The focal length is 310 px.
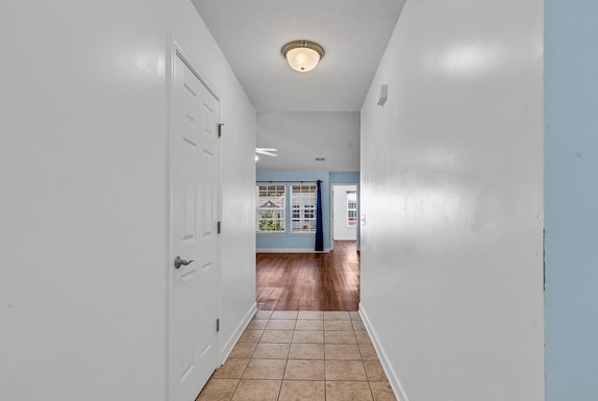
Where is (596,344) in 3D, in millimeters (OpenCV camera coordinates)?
(677, 327, 683)

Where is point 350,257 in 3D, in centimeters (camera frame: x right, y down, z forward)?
(136, 151, 811)

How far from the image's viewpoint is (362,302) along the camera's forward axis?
348 centimetres

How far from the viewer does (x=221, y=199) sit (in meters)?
2.43

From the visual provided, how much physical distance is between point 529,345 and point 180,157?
1653mm

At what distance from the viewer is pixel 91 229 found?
40.2 inches

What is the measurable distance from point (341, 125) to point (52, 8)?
18.9ft

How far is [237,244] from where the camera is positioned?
114 inches

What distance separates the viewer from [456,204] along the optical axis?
1.14 meters

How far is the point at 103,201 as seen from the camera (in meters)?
1.08

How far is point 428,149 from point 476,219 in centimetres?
54

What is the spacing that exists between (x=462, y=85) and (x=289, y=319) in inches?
115

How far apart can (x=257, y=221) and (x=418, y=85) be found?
794 centimetres

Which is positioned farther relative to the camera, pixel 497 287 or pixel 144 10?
pixel 144 10

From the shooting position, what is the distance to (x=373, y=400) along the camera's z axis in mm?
1910

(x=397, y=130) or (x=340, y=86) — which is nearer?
(x=397, y=130)

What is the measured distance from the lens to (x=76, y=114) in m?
0.96

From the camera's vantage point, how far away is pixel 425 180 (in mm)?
1482

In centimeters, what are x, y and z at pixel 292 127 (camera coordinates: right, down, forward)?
(-13, -149, 640)

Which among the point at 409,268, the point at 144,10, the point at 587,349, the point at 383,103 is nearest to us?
the point at 587,349

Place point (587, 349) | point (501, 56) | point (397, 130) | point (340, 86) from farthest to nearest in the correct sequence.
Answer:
1. point (340, 86)
2. point (397, 130)
3. point (501, 56)
4. point (587, 349)

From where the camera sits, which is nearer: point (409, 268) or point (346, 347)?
point (409, 268)

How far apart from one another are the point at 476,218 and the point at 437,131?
0.50m
